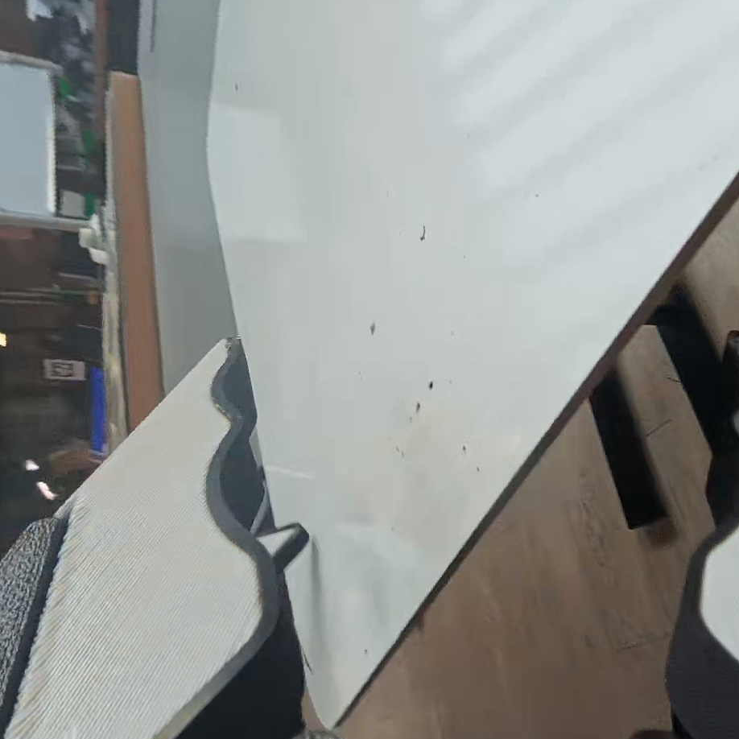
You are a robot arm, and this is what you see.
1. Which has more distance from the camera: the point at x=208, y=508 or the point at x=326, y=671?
The point at x=326, y=671.
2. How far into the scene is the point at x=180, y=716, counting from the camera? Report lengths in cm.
6.5 cm.
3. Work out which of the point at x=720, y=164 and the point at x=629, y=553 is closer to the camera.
The point at x=720, y=164.
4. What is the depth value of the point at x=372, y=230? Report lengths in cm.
16.0 cm.
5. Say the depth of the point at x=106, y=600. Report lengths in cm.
8.0 cm.
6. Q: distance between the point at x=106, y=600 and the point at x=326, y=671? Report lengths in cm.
14.1 cm.
